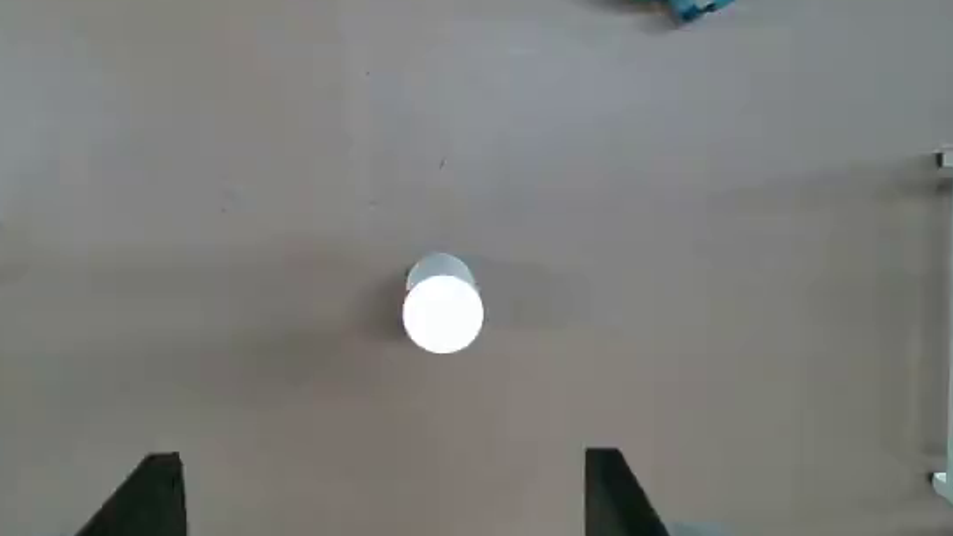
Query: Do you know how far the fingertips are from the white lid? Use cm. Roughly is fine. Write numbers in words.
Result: thirty-one centimetres
